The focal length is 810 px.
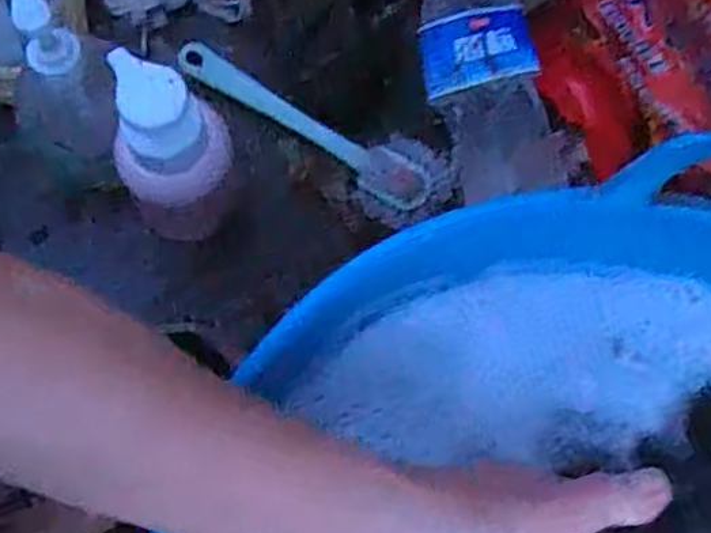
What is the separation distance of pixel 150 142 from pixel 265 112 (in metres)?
0.15

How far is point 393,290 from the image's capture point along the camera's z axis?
39.9cm

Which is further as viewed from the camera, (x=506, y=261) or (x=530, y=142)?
(x=530, y=142)

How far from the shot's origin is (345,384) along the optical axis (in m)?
0.40

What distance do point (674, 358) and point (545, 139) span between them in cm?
19.3

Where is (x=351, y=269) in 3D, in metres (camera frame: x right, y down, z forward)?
(-0.002, 0.001, 0.355)

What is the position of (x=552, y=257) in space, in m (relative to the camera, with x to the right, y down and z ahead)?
(0.099, -0.005, 0.417)

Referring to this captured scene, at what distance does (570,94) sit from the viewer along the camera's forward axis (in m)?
0.55

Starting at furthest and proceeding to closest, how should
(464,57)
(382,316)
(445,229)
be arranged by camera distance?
(464,57)
(382,316)
(445,229)

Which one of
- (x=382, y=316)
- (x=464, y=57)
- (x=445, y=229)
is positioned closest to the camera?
(x=445, y=229)

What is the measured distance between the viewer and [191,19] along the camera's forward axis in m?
0.58

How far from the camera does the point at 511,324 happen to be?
414 millimetres

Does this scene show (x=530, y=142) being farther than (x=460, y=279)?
Yes

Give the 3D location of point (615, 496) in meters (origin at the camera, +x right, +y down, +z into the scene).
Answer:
(0.093, 0.083, 0.307)

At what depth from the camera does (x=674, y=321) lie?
1.362 ft

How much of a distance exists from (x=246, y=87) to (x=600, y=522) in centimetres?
36.5

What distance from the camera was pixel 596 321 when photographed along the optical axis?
416 millimetres

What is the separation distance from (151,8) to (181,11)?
0.85 inches

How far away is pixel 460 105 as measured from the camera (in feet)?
1.76

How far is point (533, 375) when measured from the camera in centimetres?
41.1

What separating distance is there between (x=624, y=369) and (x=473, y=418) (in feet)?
0.26

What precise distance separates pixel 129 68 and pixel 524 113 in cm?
26.6

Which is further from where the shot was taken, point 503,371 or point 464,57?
point 464,57
